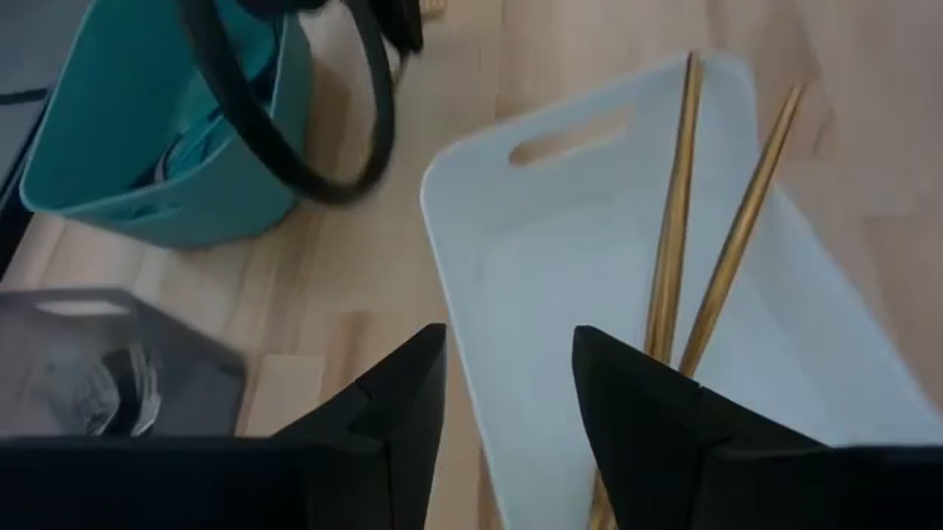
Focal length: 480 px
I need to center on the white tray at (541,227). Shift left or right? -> right
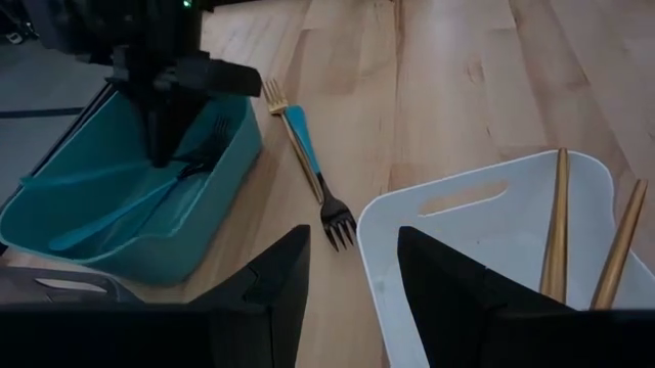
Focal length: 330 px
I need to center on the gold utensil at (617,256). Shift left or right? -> right
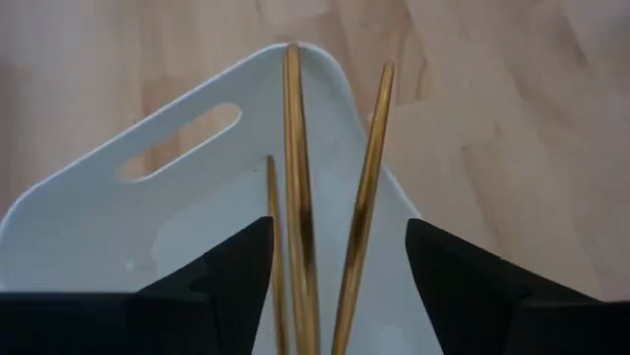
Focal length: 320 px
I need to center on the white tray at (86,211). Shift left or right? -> left
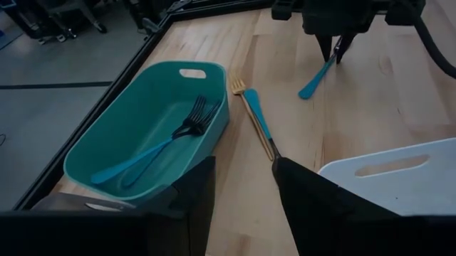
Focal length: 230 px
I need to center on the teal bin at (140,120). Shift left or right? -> left
